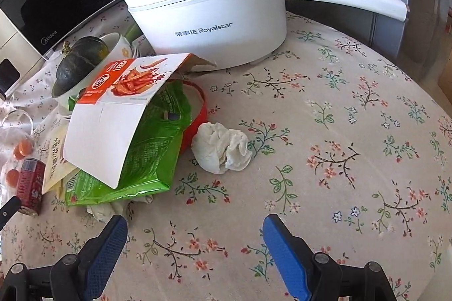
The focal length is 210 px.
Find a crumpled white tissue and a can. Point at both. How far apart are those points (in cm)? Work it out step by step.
Crumpled white tissue: pixel (221, 149), depth ≈ 17.0 cm
Can: pixel (32, 185), depth ≈ 24.4 cm
Gap in the image plane ≈ 28.2 cm
Depth gap = 24.4 - 17.0 = 7.4 cm
Straight-line distance = √(gap in the image plane² + depth gap²) = √(28.2² + 7.4²) = 29.2 cm
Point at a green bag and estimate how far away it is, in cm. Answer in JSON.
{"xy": [151, 145], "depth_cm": 16.2}
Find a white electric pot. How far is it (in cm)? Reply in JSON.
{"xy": [204, 13], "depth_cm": 16.9}
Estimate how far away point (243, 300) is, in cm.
13.1
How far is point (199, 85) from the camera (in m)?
0.253
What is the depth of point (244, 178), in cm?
17.9
